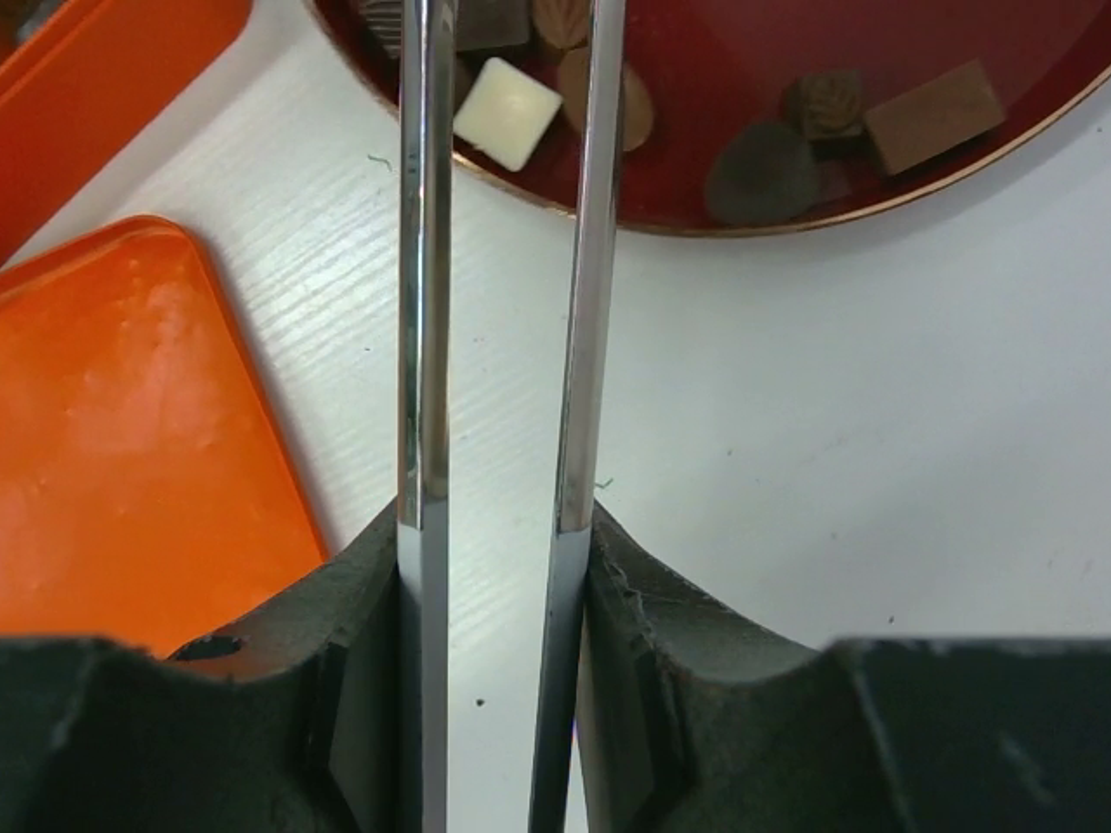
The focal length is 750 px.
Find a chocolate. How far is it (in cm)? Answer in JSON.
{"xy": [941, 113], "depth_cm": 23.2}
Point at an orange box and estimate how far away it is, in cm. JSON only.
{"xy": [37, 446], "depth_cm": 28.6}
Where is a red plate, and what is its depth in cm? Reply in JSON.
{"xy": [717, 51], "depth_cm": 24.6}
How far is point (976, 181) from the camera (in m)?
0.241
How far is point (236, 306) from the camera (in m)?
0.275
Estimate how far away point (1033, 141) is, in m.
0.238
